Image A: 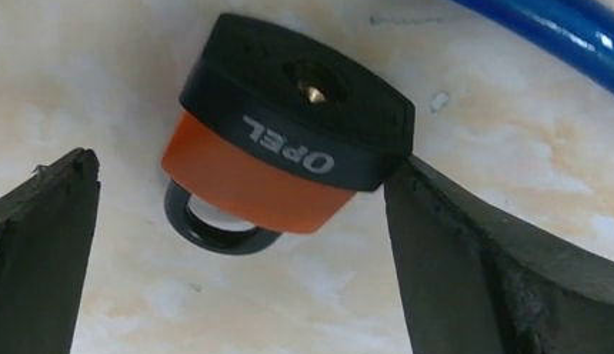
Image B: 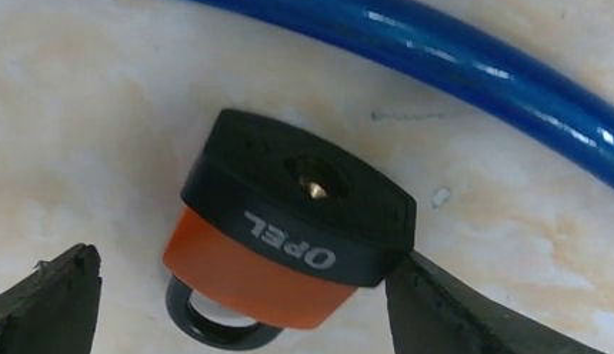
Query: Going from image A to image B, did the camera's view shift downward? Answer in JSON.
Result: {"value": "no"}
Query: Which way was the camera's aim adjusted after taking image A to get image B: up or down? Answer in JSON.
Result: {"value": "up"}
